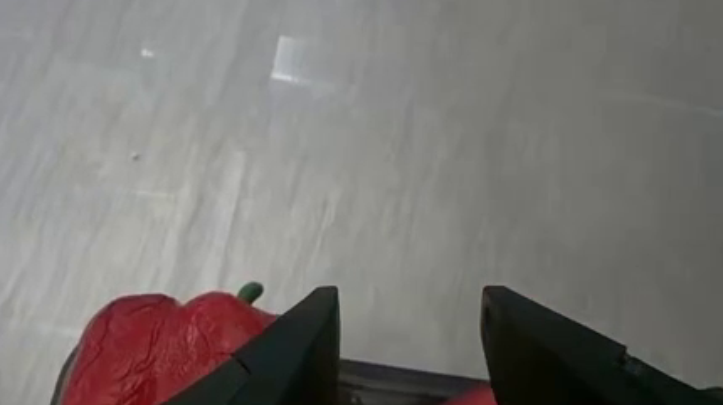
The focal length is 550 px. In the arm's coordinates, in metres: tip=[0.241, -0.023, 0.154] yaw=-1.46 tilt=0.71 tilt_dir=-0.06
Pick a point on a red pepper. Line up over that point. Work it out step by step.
Red pepper: pixel (157, 343)
Spot straight below the gripper: (333, 380)
Offset right in the picture ≈ -0.058 m
Offset up in the picture ≈ 0.000 m
Picture right, in the arm's axes = (cos(yaw), sin(yaw)) = (cos(-1.46), sin(-1.46)) = (0.111, -0.994)
Picture up, in the arm's axes = (-sin(yaw), cos(yaw)) = (0.994, 0.111)
Move = offset right × picture right + offset up × picture up = -0.058 × (0.111, -0.994) + 0.000 × (0.994, 0.111) = (-0.006, 0.058) m
New position = tip + move = (0.241, -0.023) + (-0.006, 0.058) = (0.235, 0.035) m
Length of the move = √((-0.006)² + 0.058²) = 0.058 m
Lined up before moving (within 0.02 m)? 0.058 ≥ 0.02, so no
